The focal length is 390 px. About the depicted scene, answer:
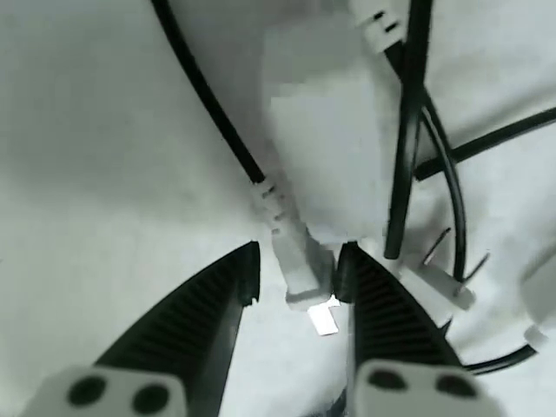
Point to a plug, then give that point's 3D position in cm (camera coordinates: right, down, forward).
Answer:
(303, 274), at (0.9, 2.1, 11.6)

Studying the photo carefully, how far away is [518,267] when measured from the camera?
0.135m

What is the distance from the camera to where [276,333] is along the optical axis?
151 mm

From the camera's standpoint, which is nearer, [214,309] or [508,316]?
[214,309]

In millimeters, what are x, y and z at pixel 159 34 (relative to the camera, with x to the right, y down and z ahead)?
(-30, -44, 103)

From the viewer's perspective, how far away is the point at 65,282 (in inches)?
5.51

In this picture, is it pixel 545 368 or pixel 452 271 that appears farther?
pixel 545 368

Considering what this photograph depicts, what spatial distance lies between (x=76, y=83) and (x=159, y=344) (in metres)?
0.074

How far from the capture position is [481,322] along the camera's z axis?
147 millimetres

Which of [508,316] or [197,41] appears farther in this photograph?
[508,316]

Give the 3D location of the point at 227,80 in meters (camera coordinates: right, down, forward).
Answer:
(-0.013, -0.034, 0.108)

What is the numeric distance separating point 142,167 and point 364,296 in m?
0.074

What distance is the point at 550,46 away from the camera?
10.4 centimetres

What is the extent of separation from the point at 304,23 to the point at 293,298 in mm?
77

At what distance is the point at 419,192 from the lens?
0.406ft

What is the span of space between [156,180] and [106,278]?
4.4 cm

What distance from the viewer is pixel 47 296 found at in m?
0.143

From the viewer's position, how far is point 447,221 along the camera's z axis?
5.05 inches
